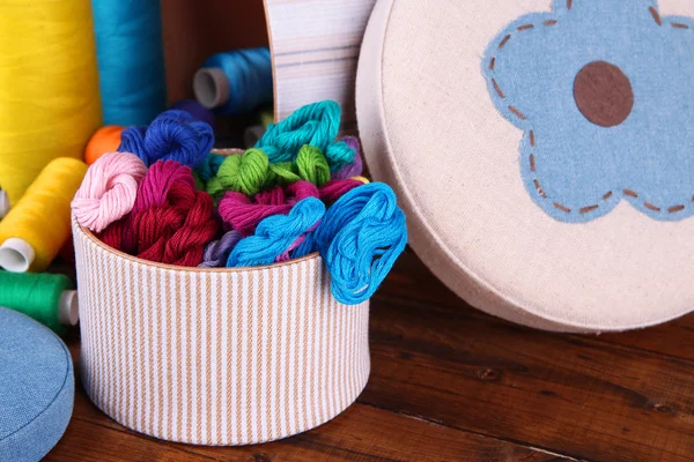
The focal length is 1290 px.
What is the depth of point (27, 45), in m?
0.638
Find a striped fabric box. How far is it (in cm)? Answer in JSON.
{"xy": [216, 345], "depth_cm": 50.5}
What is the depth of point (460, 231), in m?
0.568
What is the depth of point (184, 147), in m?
0.567
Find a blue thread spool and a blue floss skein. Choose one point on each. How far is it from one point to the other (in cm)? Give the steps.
Blue thread spool: pixel (235, 81), depth ≈ 74.6 cm
Blue floss skein: pixel (359, 240), depth ≈ 49.8 cm
Difference across the image ≈ 11.4 cm
Depth difference = 74.6 − 49.8 = 24.8 cm
Total distance = √(difference across the image² + depth difference²) = √(11.4² + 24.8²) = 27.3 cm
